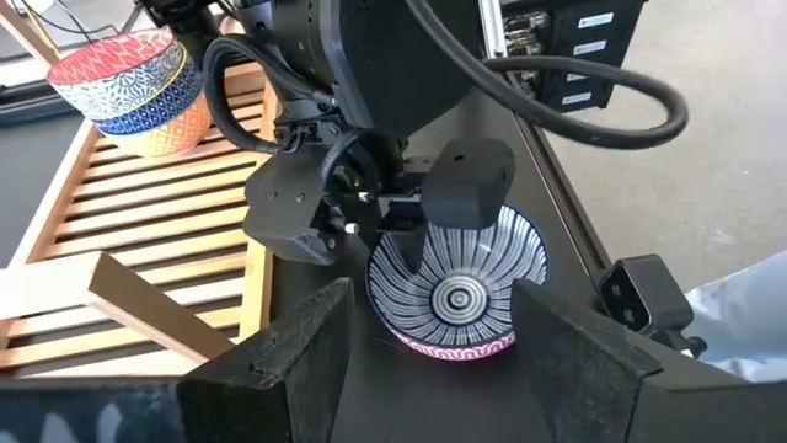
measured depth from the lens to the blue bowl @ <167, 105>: 38.8 centimeters.
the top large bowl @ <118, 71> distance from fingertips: 38.2 centimeters.
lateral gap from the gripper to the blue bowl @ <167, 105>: Left 23.6 centimeters.
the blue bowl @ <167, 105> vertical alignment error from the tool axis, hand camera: Up 3.4 centimeters.
